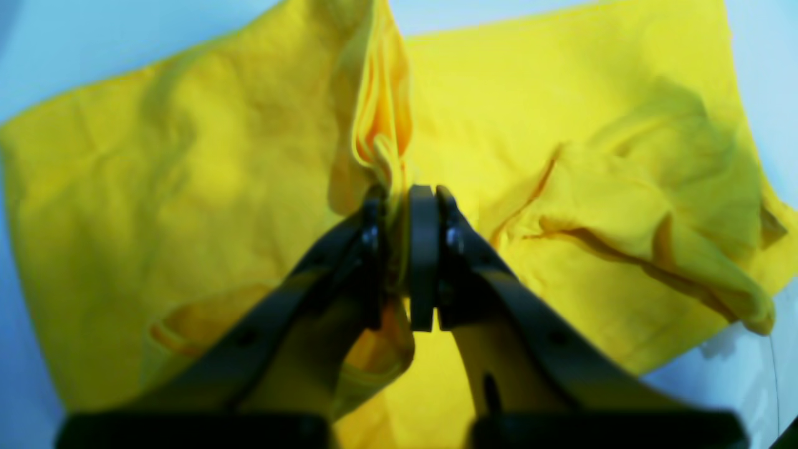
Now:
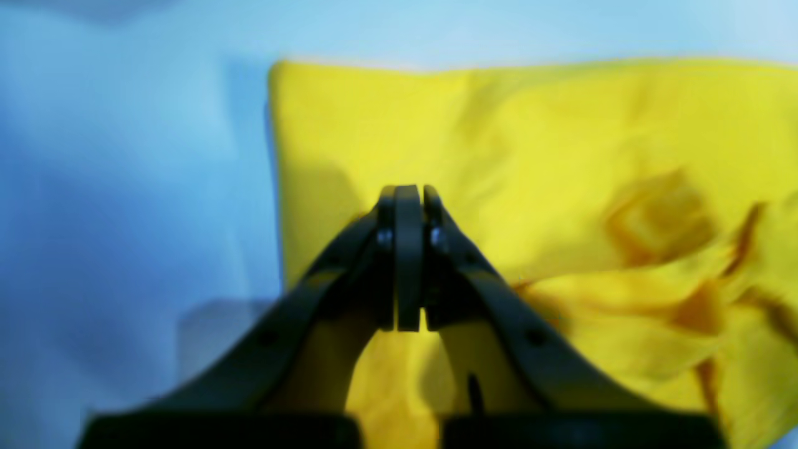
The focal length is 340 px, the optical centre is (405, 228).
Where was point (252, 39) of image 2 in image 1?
[24, 82]
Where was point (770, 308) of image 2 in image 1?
[576, 233]
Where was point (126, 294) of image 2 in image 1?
out of view
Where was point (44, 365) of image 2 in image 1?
out of view
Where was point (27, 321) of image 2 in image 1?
out of view
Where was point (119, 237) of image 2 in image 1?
out of view
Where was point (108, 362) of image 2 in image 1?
out of view
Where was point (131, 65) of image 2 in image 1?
out of view
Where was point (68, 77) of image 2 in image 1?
out of view
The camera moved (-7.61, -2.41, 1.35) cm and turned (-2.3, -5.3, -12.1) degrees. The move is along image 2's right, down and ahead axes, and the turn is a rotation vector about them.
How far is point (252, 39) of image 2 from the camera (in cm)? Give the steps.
Same point in image 1: (24, 82)
Lens distortion: too large to triangulate
Depth ~ 15.3 cm
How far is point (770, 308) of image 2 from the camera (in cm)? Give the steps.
Same point in image 1: (576, 233)
Lens distortion: too large to triangulate
Depth ~ 17.3 cm
